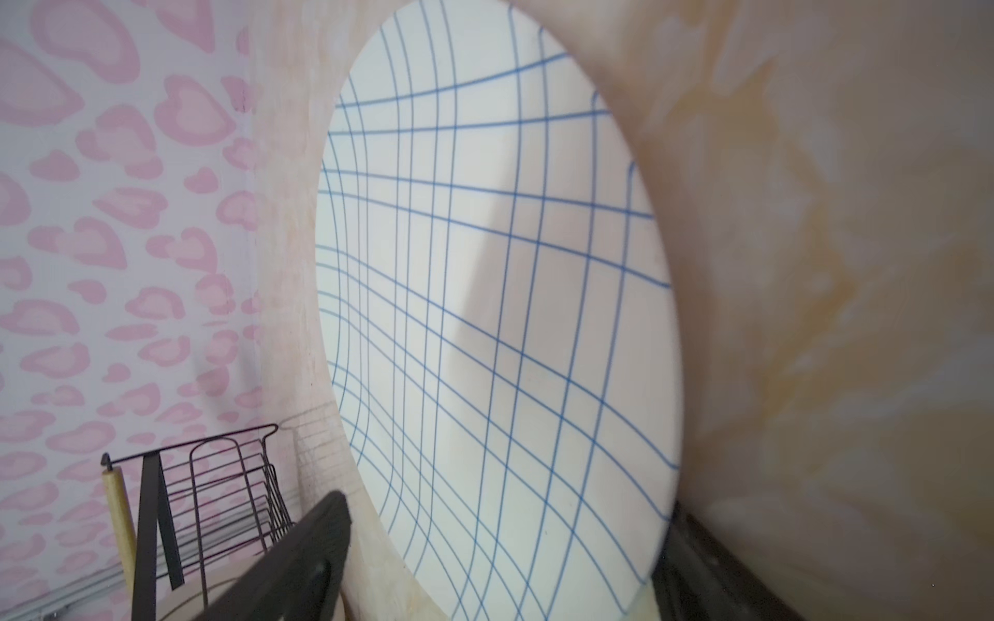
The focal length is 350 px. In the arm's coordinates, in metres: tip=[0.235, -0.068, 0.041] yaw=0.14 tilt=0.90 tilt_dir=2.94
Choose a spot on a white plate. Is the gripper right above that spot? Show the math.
White plate: at (495, 296)
Spot straight below the gripper: (556, 467)
Offset right in the image ≈ -0.030 m
Offset up in the image ≈ 0.049 m
Image right, in the arm's axes = (cos(yaw), sin(yaw)) = (cos(0.14), sin(0.14)) = (0.990, 0.140)
Image up, in the arm's axes = (-sin(yaw), cos(yaw)) = (-0.140, 0.990)
Move = offset right × image right + offset up × image up = -0.030 × (0.990, 0.140) + 0.049 × (-0.140, 0.990) = (-0.037, 0.044) m
Target = tip + move = (0.235, -0.068) + (-0.037, 0.044) = (0.198, -0.024) m
Length of the move = √((-0.037)² + 0.044²) = 0.057 m
Lined up (within 0.02 m)? 0.057 ≥ 0.02, so no
